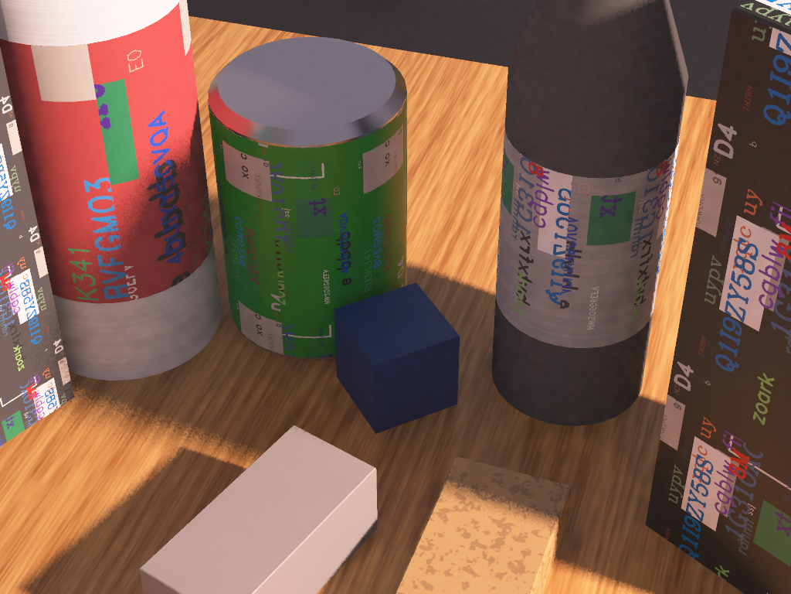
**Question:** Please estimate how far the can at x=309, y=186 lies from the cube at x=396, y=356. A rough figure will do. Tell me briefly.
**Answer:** The 3D distance between the can at x=309, y=186 and the cube at x=396, y=356 comes to 7 centimetres.

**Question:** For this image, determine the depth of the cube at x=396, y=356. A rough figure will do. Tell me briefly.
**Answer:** The z-distance from the camera to the cube at x=396, y=356 is 51 centimetres.

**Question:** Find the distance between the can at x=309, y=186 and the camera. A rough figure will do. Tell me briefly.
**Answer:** The distance between the lens and the can at x=309, y=186 is 50 centimetres.

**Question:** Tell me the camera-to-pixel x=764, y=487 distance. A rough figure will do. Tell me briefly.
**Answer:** The depth of pixel x=764, y=487 is 43 centimetres.

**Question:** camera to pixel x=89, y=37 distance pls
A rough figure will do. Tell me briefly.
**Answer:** Pixel x=89, y=37 has a depth from the camera of 45 centimetres.

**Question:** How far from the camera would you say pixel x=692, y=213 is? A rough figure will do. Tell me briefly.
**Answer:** The depth of pixel x=692, y=213 is 63 centimetres.

